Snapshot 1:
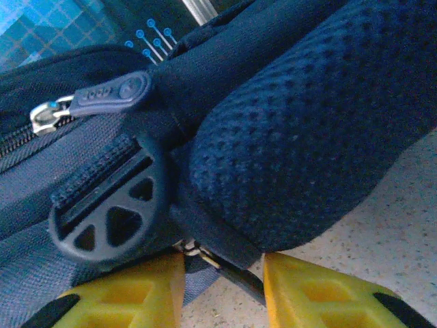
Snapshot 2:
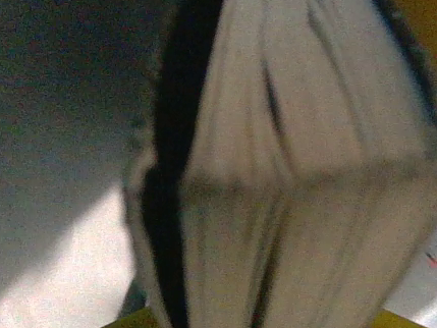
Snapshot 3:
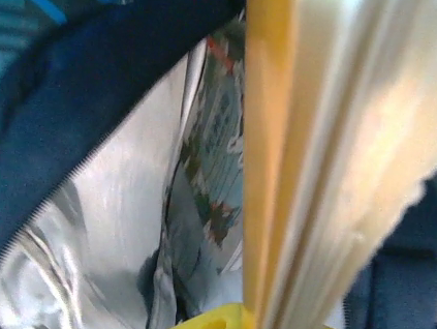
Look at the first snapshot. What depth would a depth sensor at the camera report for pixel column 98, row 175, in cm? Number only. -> 6.6
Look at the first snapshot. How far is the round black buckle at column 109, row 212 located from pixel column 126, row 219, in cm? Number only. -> 0.4
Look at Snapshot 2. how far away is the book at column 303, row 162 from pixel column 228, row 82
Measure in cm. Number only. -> 1.6
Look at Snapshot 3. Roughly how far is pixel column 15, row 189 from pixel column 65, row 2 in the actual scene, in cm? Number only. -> 51.1
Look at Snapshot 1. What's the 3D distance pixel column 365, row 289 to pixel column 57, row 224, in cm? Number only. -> 7.5
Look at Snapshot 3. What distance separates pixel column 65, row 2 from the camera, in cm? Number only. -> 61.7
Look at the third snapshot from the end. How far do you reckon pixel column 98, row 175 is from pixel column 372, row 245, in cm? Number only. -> 18.7
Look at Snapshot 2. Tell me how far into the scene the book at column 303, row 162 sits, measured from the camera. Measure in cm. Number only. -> 5.1
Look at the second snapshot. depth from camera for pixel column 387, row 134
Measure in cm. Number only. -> 5.1
